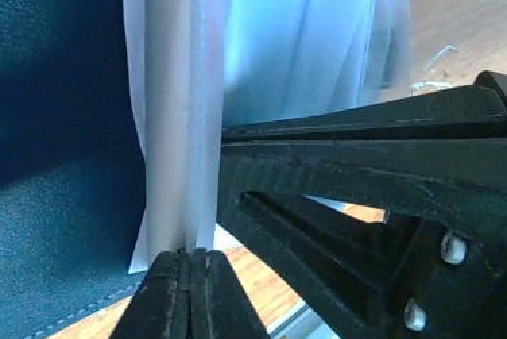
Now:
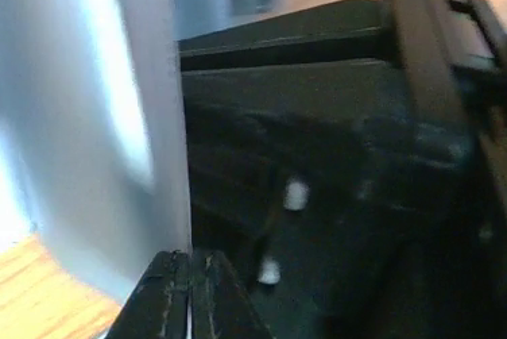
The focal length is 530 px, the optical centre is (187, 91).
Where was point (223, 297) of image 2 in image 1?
on the gripper
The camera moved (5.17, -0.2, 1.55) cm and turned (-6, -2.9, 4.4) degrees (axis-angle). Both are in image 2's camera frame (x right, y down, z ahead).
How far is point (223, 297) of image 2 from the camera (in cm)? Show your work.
Match in image 1: it moves with the camera, so can't triangulate
Depth by eye ≈ 7.3 cm
